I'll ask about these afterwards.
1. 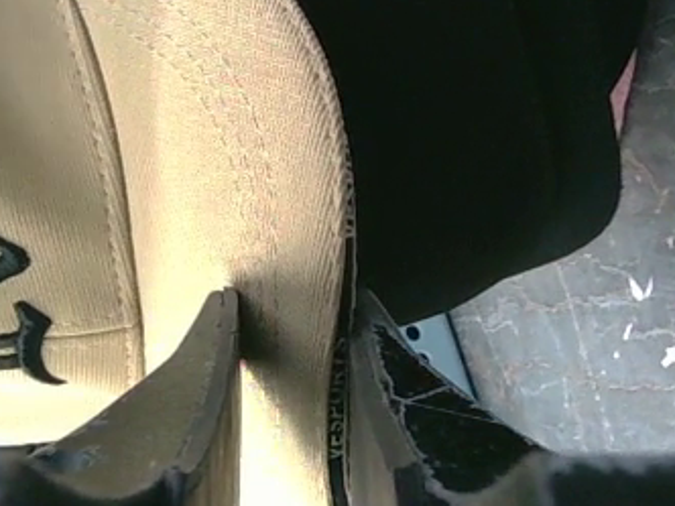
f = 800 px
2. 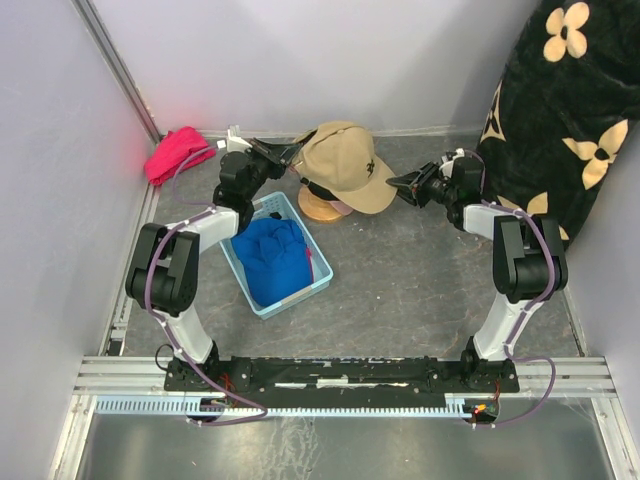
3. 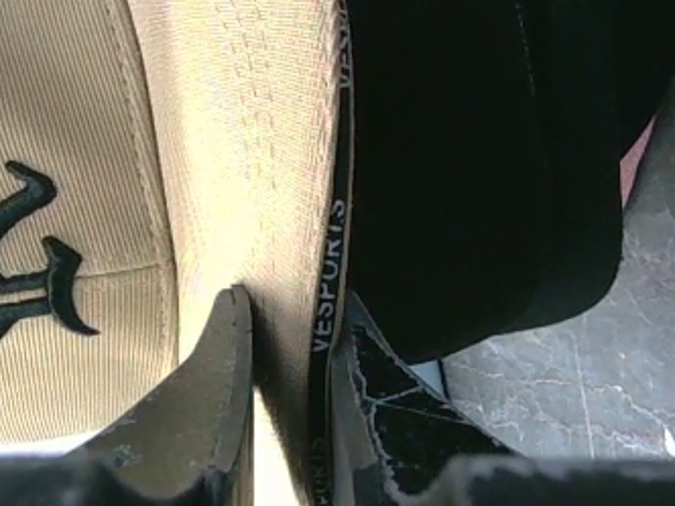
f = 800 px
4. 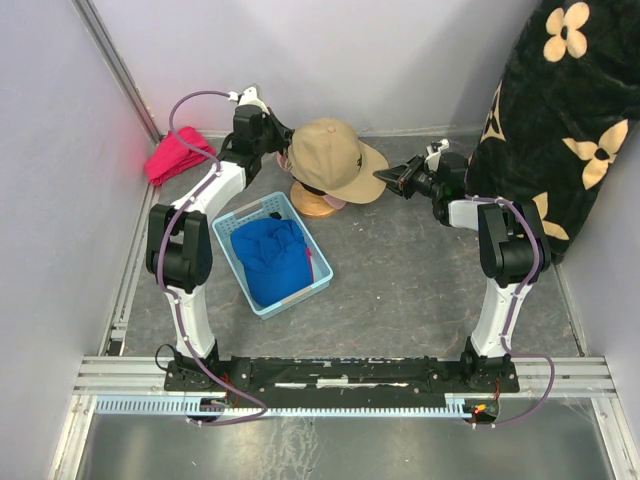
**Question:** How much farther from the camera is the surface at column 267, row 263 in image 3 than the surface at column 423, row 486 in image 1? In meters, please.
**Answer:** 0.078

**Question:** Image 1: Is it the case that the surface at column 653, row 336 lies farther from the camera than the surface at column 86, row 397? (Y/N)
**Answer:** Y

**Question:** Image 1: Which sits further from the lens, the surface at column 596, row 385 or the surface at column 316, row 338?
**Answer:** surface at column 596, row 385

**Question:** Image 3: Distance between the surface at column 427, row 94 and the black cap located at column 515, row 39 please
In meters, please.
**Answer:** 0.022

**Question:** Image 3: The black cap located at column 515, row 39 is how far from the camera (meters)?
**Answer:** 0.167

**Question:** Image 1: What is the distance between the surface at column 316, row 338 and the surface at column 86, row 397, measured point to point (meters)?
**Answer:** 0.067

